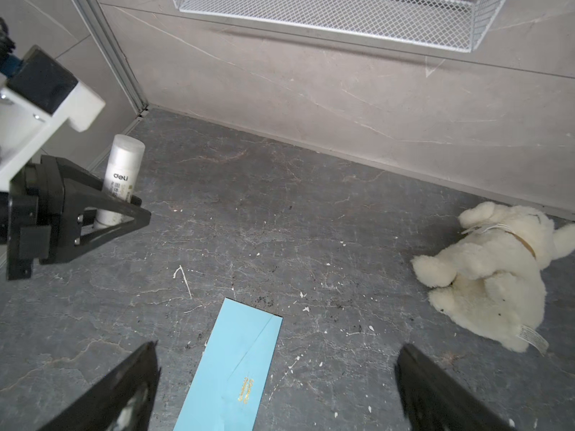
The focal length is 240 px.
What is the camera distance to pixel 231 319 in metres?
0.416

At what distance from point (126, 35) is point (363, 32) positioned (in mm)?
604

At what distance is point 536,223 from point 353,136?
1.166 ft

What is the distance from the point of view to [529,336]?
33.3 cm

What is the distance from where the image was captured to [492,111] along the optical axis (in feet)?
1.463

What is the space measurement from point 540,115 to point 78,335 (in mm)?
868

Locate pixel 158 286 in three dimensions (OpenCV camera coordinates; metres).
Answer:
(-0.245, 0.125, 0.448)

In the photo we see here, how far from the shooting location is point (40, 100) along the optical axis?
0.158 metres

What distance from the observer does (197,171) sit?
23.05 inches

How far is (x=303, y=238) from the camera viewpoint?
0.495 m

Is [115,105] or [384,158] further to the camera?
[115,105]

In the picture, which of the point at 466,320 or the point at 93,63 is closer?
the point at 466,320

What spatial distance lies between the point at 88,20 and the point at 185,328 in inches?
27.91

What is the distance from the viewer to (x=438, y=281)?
407mm

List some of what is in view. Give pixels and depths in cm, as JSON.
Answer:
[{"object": "white glue stick", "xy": [123, 170], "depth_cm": 22.2}, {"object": "cream plush toy", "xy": [490, 276], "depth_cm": 34.4}]

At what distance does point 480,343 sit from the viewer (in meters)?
0.402

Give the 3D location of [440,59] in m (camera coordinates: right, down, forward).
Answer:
(0.255, -0.245, 0.414)

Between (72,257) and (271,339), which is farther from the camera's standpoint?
(271,339)
